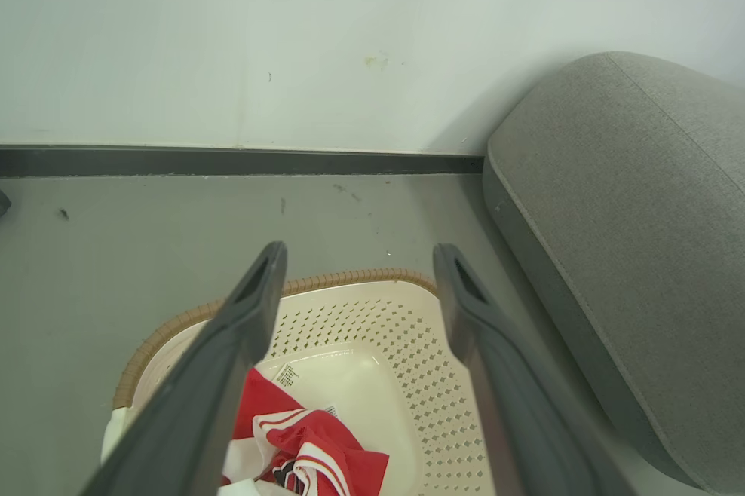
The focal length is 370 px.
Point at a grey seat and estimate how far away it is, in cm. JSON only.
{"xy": [658, 206], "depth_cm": 41.0}
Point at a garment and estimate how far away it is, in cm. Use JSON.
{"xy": [296, 449], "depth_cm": 30.6}
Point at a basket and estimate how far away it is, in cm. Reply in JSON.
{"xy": [360, 357], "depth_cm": 45.7}
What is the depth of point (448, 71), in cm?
50.6
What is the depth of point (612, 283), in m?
0.456
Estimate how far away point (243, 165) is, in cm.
52.6
